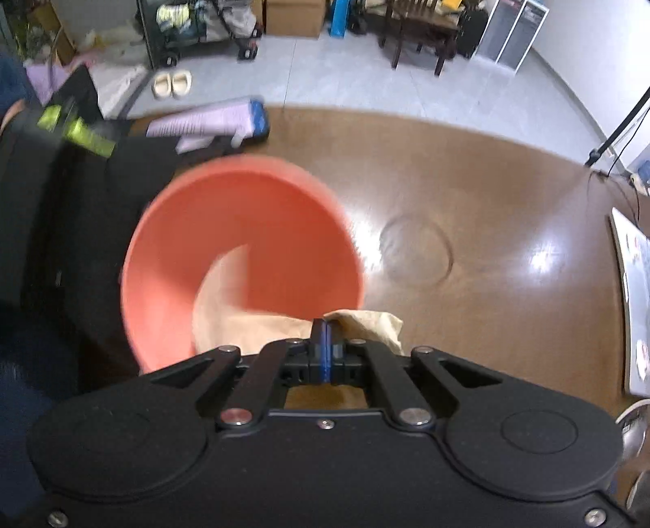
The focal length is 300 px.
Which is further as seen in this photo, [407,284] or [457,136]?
[457,136]

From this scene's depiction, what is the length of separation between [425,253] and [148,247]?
0.893ft

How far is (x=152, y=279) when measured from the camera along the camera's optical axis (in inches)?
7.09

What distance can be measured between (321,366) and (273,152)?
31.9 centimetres

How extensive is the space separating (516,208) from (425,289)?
0.696 ft

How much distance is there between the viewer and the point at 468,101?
1670mm

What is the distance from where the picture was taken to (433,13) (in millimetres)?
1506

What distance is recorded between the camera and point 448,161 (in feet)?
1.299

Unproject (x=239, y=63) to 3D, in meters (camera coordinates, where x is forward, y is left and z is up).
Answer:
(1.588, 0.543, 1.198)

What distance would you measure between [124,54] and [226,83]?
118.2cm

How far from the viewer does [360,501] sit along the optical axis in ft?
0.113

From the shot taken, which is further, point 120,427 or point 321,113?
point 321,113

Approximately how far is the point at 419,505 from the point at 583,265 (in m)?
0.508

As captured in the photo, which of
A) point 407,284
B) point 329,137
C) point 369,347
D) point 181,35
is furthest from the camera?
point 181,35

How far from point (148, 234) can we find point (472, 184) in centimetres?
39.0

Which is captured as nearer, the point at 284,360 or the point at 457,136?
the point at 284,360

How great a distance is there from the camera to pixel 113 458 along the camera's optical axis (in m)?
0.034

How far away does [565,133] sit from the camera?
177.9cm

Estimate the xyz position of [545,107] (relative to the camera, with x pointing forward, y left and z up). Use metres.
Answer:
(1.897, -1.884, 1.275)

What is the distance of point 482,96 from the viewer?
5.715 ft

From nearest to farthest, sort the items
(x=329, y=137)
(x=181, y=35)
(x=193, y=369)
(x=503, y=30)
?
1. (x=193, y=369)
2. (x=329, y=137)
3. (x=181, y=35)
4. (x=503, y=30)

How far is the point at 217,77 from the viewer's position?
1510mm

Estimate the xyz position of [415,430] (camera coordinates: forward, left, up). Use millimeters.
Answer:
(51, -17, -34)
